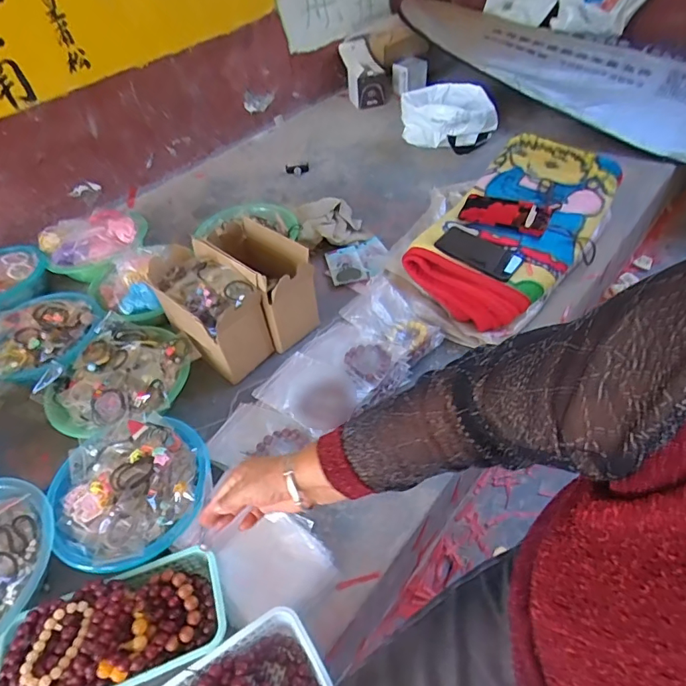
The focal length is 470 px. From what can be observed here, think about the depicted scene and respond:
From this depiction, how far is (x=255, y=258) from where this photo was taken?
3.230 ft

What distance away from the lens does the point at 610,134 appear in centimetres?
142.1

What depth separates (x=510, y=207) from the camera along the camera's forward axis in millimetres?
1010

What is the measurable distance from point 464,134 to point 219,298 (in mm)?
959

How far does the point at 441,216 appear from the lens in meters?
1.074

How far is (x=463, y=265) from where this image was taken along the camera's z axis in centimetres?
92.6

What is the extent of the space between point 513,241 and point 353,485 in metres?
0.691

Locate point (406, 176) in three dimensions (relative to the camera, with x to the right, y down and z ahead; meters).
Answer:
(0.183, -0.479, 1.359)

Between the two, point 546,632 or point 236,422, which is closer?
point 546,632

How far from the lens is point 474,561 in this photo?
2.676 feet

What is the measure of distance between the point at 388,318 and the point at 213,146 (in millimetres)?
1026

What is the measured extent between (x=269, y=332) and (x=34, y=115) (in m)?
0.850

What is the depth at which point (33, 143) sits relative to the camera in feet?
3.802

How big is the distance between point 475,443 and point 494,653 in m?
0.178

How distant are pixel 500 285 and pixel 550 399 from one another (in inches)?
25.11

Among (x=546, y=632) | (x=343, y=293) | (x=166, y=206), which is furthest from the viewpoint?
(x=166, y=206)

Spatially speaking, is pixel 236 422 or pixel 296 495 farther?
pixel 236 422

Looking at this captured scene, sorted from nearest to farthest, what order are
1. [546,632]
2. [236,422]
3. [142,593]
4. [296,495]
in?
[546,632], [296,495], [142,593], [236,422]

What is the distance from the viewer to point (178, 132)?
1.446 meters

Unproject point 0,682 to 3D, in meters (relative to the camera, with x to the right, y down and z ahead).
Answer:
(-0.383, 0.380, 0.528)

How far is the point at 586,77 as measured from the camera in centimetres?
150.3

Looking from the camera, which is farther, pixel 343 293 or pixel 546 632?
pixel 343 293

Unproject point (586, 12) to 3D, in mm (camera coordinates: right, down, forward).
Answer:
(884, -1199, 1710)
